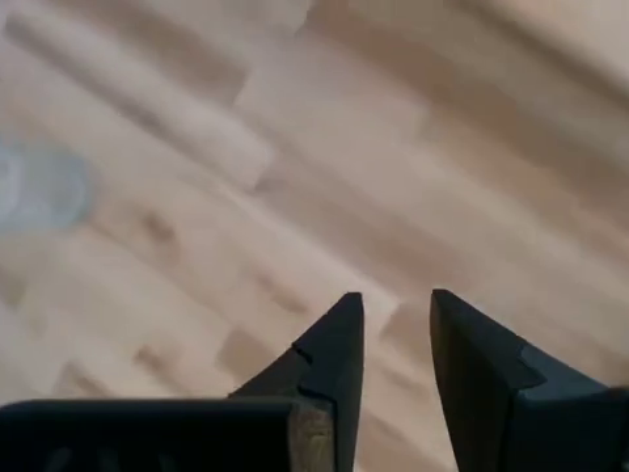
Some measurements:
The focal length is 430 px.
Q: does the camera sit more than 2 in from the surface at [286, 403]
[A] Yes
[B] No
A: B
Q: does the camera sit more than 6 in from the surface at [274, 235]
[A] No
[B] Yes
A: B
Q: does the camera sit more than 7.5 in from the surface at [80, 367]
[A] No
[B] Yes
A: B
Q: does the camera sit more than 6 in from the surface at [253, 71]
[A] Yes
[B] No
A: A
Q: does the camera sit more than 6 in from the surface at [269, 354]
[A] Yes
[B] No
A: A
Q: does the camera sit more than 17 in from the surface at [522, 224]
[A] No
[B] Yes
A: A
